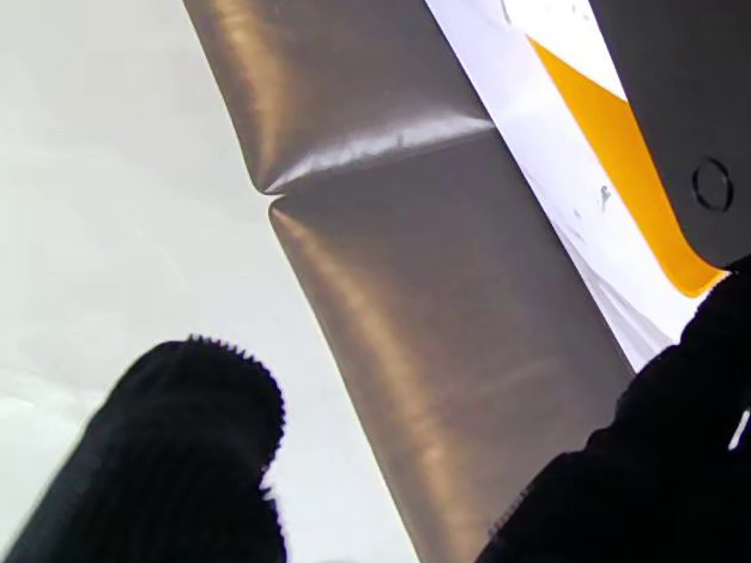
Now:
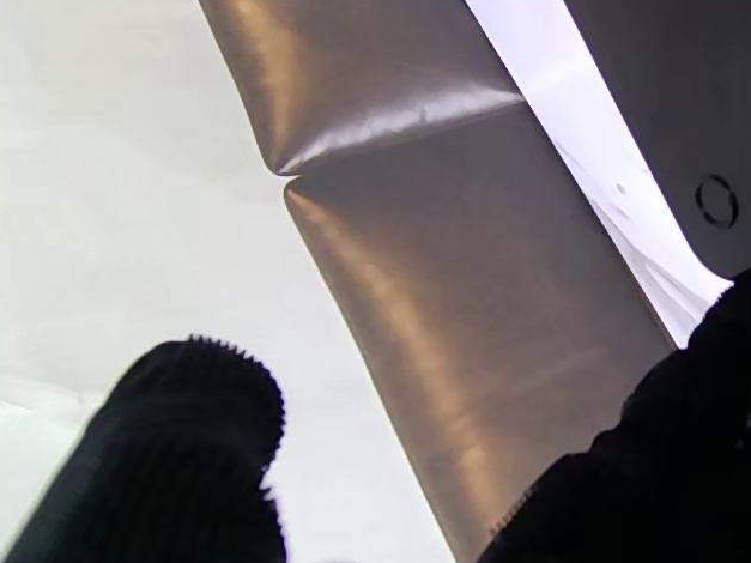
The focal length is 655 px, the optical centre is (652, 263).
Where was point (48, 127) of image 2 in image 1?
[54, 147]
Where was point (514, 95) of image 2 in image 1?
[486, 122]
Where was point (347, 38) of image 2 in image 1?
[332, 67]
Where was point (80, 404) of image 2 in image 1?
[81, 401]
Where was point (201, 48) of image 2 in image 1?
[196, 75]
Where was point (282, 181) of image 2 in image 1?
[267, 199]
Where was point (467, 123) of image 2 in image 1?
[441, 148]
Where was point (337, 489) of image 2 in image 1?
[309, 482]
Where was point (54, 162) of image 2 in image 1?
[58, 179]
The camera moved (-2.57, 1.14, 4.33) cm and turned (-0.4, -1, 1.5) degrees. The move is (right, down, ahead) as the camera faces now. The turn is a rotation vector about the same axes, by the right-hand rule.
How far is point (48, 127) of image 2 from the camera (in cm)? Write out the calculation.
Same point in image 1: (54, 147)
Lens distortion: too large to triangulate
Depth: about 38.0 cm
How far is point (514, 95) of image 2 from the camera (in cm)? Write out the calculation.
Same point in image 1: (486, 122)
Lens distortion: small
With the camera's turn undone = (486, 122) rotated by (0.4, 1, -1.5) degrees = (494, 122)
Shift in y = 122 - 95 = 27 px
Pixels from centre = 122 - 263 = -141 px
Depth = (focal length * move down - pixels from centre * move ahead) / shift = (655 * 1.14 - (-141) * 4.33) / 27 = (746.7 - (-610.53)) / 27 = 1357.23 / 27 = 50.3 cm
